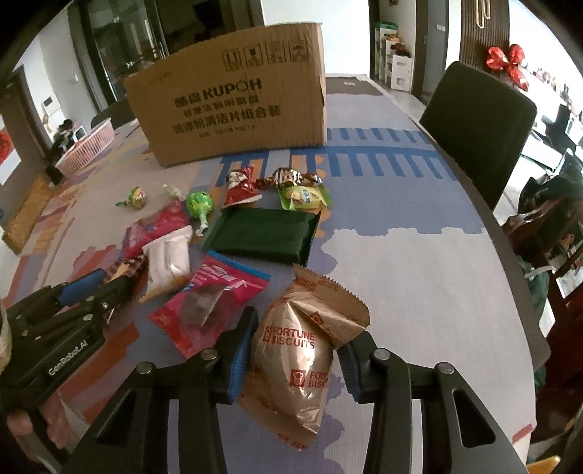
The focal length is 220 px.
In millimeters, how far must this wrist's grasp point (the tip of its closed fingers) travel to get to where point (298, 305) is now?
41

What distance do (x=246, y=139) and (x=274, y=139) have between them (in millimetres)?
32

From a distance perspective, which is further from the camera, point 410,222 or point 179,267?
point 410,222

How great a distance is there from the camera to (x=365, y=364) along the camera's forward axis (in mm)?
71

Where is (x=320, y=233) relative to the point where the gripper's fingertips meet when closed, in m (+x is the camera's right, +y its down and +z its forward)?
(0.019, -0.050, 0.045)

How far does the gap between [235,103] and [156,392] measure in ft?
0.814

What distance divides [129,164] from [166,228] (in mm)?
282

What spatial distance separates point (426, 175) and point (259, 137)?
0.193 meters

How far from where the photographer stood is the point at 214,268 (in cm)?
14.3

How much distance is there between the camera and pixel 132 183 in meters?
0.268

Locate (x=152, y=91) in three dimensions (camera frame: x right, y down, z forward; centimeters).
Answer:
(-16.1, -18.0, 16.7)

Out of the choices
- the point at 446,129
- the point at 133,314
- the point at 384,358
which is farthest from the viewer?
the point at 446,129

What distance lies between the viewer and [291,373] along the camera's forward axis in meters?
0.074

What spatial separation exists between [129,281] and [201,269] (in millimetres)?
84

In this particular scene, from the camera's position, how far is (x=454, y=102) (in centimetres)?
43.6

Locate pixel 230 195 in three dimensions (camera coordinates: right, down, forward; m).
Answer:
(-0.056, -0.049, 0.186)

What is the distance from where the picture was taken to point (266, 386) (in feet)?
0.249

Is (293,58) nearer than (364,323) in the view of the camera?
No

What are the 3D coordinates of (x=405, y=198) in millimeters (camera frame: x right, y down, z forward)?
(104, -49, 188)

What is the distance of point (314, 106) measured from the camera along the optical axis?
19.7cm

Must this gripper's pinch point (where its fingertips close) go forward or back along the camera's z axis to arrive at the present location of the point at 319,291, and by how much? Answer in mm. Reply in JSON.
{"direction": "back", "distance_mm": 30}

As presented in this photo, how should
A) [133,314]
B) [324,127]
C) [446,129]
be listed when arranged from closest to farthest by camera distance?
1. [133,314]
2. [324,127]
3. [446,129]

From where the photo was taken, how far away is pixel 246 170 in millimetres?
205

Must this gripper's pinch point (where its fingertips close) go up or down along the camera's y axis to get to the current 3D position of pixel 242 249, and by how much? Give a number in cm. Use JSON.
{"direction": "up", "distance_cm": 3.7}

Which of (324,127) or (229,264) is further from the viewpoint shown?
(324,127)

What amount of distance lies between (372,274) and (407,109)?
113.83 inches

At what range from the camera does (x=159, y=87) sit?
0.165 m
